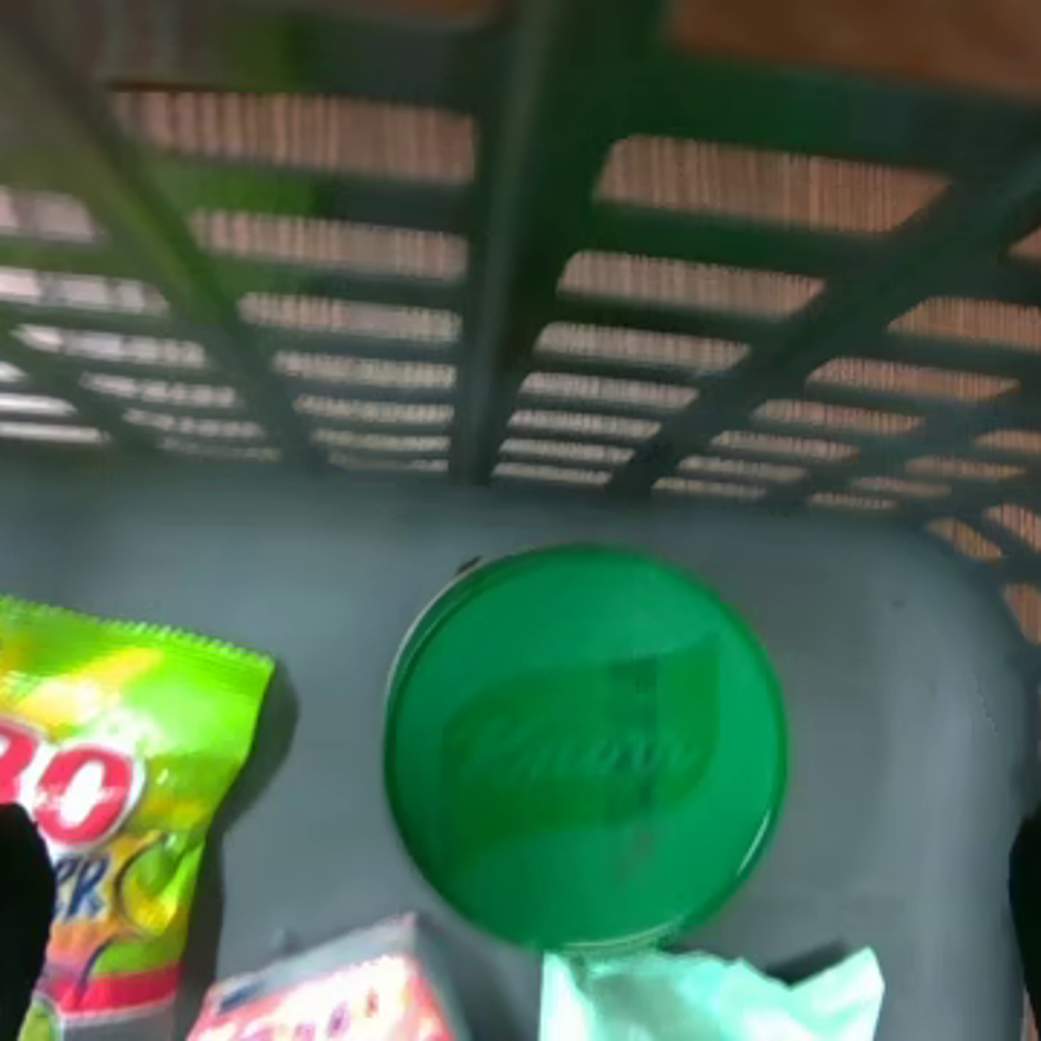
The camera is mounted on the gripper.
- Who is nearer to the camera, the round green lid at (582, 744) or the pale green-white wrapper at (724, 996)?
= round green lid
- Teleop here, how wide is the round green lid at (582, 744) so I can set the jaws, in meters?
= 0.064
